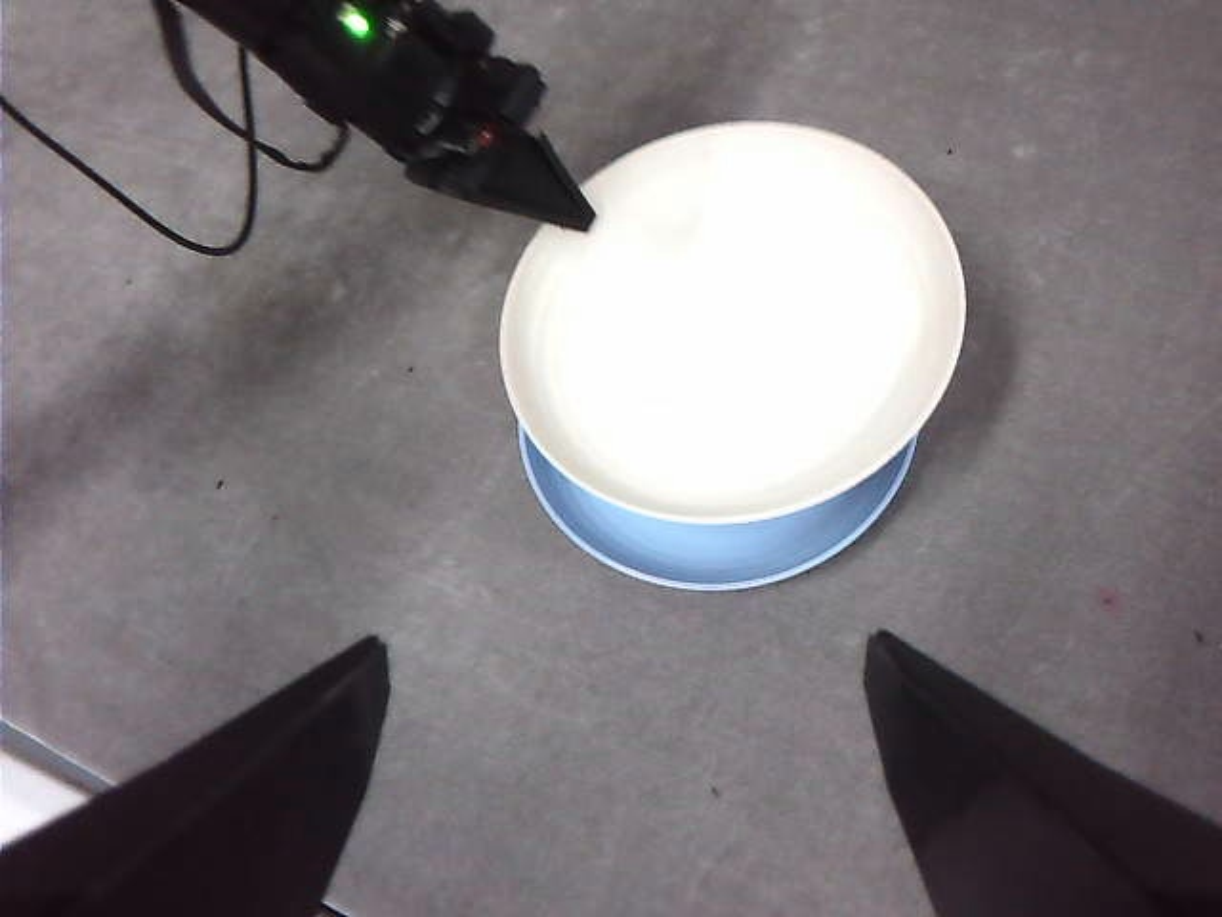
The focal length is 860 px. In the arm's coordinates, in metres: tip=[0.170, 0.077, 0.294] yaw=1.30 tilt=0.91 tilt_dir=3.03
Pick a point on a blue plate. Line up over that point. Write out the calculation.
Blue plate: at (715, 543)
Going straight down, the gripper lands at: (757, 858)
Offset right in the picture ≈ -0.009 m
Offset up in the picture ≈ 0.137 m
Picture right, in the arm's axes = (cos(yaw), sin(yaw)) = (cos(1.30), sin(1.30)) = (0.267, 0.964)
Picture up, in the arm's axes = (-sin(yaw), cos(yaw)) = (-0.964, 0.267)
Move = offset right × picture right + offset up × picture up = -0.009 × (0.267, 0.964) + 0.137 × (-0.964, 0.267) = (-0.134, 0.028) m
Goal = tip + move = (0.170, 0.077) + (-0.134, 0.028) = (0.036, 0.105) m
Length of the move = √((-0.134)² + 0.028²) = 0.137 m
Already lined up (within 0.02 m)? 0.137 ≥ 0.02, so no
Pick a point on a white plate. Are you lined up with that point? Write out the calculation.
White plate: at (736, 314)
Going straight down, the gripper lands at: (757, 858)
Offset right in the picture ≈ 0.011 m (as if seen from straight overhead; perspective puts the point's pixel left of the landing spot)
Offset up in the picture ≈ 0.236 m
Picture right, in the arm's axes = (cos(yaw), sin(yaw)) = (cos(1.30), sin(1.30)) = (0.267, 0.964)
Picture up, in the arm's axes = (-sin(yaw), cos(yaw)) = (-0.964, 0.267)
Move = offset right × picture right + offset up × picture up = 0.011 × (0.267, 0.964) + 0.236 × (-0.964, 0.267) = (-0.225, 0.074) m
Goal = tip + move = (0.170, 0.077) + (-0.225, 0.074) = (-0.055, 0.151) m
Length of the move = √((-0.225)² + 0.074²) = 0.237 m
Lined up (within 0.02 m)? 0.237 ≥ 0.02, so no
